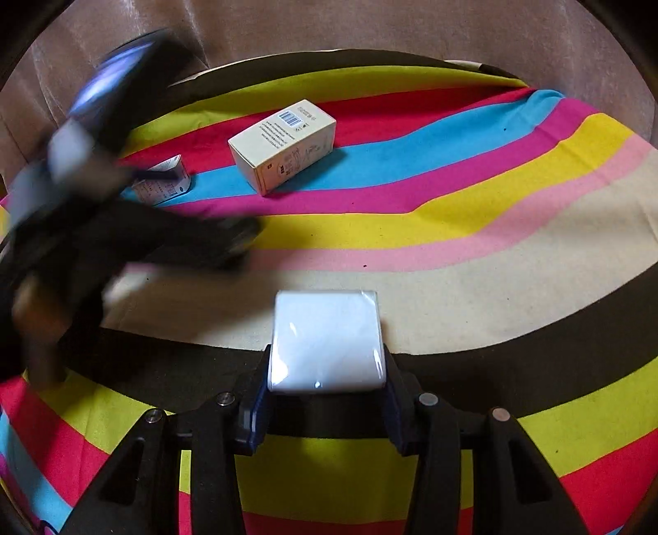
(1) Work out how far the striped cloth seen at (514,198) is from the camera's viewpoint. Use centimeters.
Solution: The striped cloth seen at (514,198) sits about 13.5 cm away.
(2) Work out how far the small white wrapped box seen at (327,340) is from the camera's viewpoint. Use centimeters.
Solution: The small white wrapped box seen at (327,340) sits about 9.8 cm away.
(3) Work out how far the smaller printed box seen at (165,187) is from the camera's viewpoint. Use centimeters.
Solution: The smaller printed box seen at (165,187) sits about 25.2 cm away.
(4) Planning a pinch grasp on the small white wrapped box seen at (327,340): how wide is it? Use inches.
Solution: That'd be about 1.7 in.
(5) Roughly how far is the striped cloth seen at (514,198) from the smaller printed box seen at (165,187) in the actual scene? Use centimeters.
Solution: I get 35.6 cm.
